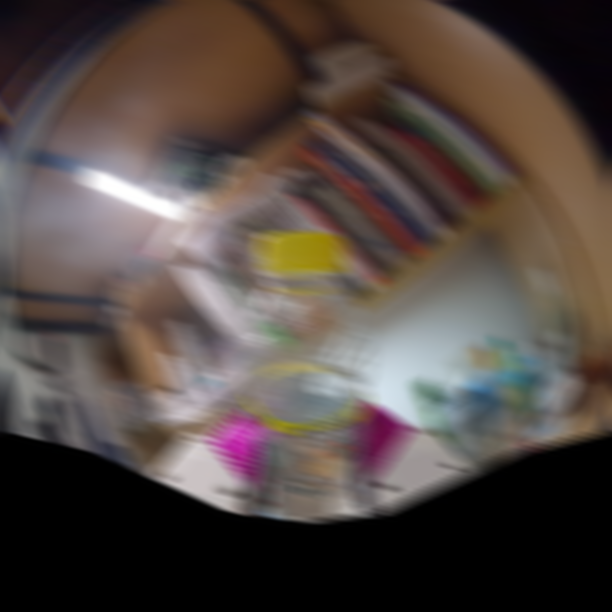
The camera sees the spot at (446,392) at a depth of 62 cm.
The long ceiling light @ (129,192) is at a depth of 40 cm.
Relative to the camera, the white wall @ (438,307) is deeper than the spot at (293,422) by 56 cm.
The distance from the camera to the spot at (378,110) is 39 cm.
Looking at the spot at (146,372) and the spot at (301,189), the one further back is the spot at (146,372).
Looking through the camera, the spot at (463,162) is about 33 cm away.
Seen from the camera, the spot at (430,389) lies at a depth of 46 cm.
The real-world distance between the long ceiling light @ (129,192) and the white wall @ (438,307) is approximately 90 cm.
